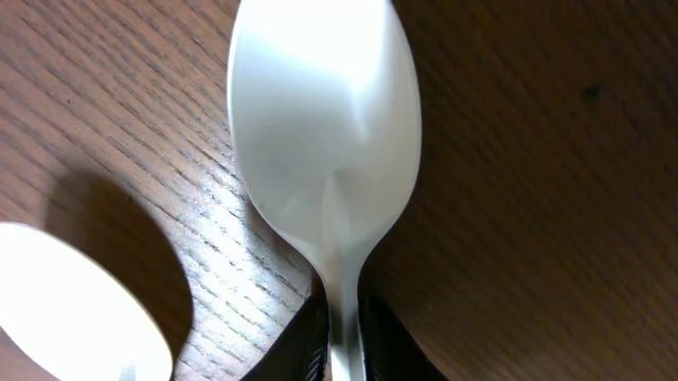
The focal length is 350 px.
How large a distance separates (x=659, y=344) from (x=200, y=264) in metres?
0.134

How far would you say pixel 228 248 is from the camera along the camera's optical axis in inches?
3.56

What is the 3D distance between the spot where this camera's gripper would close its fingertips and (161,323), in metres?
0.052

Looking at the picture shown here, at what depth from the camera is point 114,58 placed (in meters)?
0.075

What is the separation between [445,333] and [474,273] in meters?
0.021

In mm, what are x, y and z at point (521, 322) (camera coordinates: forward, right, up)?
(98, 52, -38)

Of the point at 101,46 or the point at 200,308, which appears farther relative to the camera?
the point at 200,308

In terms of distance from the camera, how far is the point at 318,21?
68 mm

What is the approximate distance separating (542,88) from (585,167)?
0.076 ft

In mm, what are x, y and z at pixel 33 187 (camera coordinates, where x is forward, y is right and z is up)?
(85, -77, 1)

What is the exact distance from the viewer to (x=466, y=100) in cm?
7.7

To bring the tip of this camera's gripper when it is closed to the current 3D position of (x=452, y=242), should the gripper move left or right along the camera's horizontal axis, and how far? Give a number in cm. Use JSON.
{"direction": "right", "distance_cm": 3.0}

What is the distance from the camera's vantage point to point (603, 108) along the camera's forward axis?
0.078 m

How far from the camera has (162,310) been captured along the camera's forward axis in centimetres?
9.8

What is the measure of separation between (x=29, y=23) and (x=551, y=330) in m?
0.151

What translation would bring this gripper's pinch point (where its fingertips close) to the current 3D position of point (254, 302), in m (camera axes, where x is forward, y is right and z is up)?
(0.000, -0.023, 0.003)

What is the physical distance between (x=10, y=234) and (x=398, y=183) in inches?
3.34

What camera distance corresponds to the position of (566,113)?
0.078m

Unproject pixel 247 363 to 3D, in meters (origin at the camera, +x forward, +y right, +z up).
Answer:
(0.103, -0.028, -0.052)

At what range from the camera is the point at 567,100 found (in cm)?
7.7

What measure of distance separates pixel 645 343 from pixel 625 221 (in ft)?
0.141

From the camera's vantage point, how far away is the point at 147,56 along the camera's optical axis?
7.5cm
